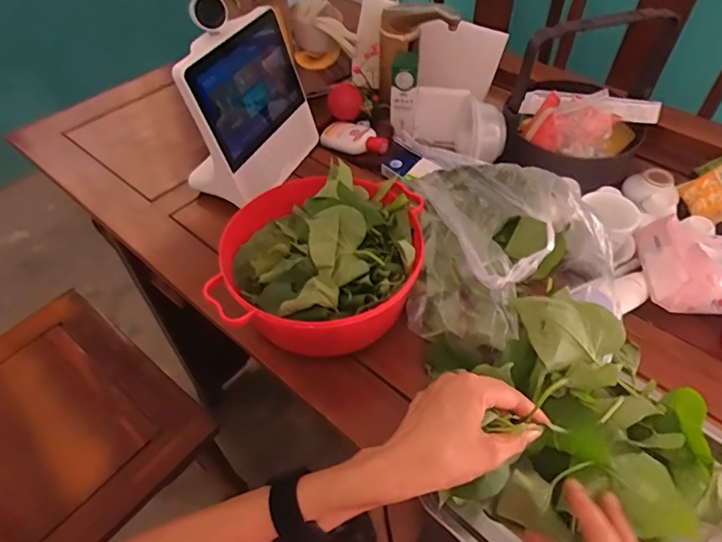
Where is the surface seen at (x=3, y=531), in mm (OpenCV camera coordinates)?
(-515, 375, 710)

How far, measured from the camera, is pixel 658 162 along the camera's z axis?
0.842 m

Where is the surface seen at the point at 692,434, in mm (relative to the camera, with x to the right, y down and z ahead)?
(298, 147, 443)

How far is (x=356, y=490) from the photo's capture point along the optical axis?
0.337 m

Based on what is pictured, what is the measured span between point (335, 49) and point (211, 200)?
14.69 inches

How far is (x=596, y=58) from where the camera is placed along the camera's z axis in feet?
4.292

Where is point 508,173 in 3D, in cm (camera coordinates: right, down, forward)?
(17.0, -11.2, 56.9)

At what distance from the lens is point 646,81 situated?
1.272m

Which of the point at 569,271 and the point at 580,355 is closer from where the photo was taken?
the point at 580,355

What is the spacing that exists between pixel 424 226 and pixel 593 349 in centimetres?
21.9

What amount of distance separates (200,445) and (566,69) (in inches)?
52.29

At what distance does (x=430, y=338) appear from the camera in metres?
0.538

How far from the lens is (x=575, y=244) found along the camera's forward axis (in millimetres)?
581

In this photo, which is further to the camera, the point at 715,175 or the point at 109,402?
the point at 109,402

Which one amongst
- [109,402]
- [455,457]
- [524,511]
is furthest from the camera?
[109,402]

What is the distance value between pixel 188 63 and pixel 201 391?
855mm

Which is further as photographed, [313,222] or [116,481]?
[116,481]

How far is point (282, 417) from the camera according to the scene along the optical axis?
4.132ft

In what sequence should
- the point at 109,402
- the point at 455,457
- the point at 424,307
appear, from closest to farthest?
the point at 455,457 < the point at 424,307 < the point at 109,402

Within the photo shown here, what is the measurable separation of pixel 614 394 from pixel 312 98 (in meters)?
0.667

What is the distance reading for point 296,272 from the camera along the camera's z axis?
50.7 centimetres

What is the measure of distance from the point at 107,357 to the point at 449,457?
2.324ft

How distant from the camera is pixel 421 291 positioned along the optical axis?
1.778 ft
